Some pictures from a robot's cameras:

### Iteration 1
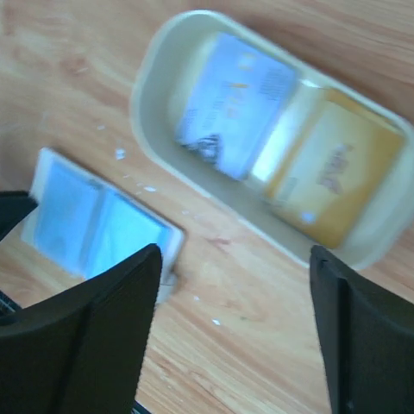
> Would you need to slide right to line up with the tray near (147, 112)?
no

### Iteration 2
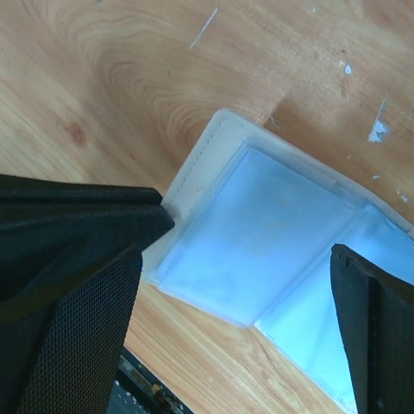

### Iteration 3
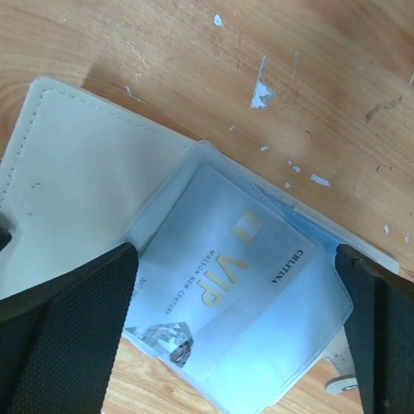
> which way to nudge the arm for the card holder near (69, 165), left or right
left
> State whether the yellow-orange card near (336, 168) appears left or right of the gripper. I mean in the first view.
right
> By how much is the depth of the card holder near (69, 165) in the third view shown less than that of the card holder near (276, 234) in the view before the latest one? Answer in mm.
43 mm

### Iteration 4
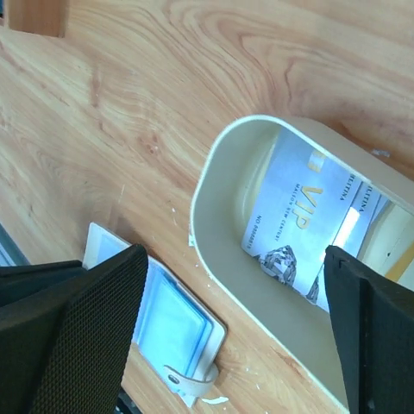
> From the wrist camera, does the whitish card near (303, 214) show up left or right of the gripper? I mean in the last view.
right
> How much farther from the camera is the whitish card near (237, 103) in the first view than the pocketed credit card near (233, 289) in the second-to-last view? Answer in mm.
113 mm
